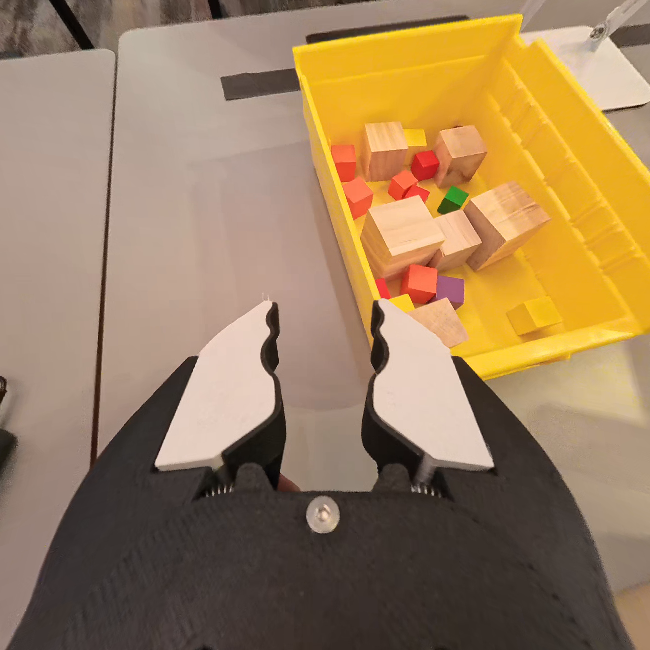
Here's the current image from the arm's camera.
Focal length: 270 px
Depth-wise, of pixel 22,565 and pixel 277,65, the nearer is pixel 22,565.
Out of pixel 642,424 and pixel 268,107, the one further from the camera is pixel 268,107.
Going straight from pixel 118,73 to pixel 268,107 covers 0.224 meters.
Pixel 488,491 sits 0.056 meters from the camera.
